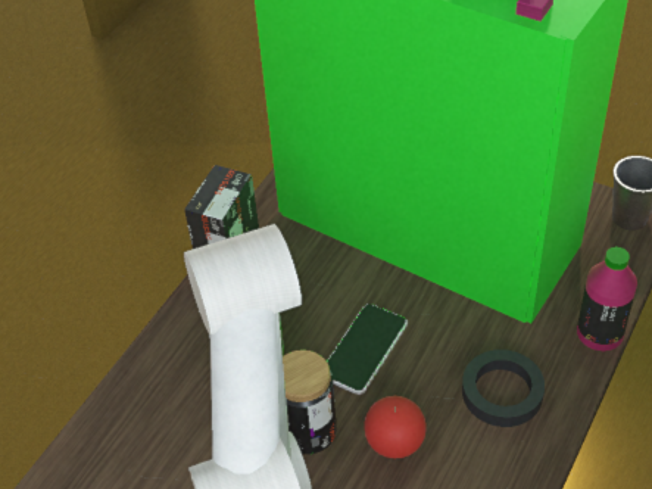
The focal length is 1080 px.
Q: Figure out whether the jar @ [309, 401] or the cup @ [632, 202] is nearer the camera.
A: Pretty sure it's the jar.
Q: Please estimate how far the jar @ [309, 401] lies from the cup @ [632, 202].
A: Roughly 0.61 metres in a straight line.
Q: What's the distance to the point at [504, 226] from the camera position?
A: The point at [504, 226] sits about 1.46 metres away.
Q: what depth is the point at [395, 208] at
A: The camera is 1.57 metres from the point at [395, 208].
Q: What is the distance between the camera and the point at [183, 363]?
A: The point at [183, 363] sits about 1.56 metres away.
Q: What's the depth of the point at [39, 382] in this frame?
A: Close to 2.59 metres.
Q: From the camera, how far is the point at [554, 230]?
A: Roughly 1.47 metres.
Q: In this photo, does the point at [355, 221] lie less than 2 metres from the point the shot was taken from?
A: Yes
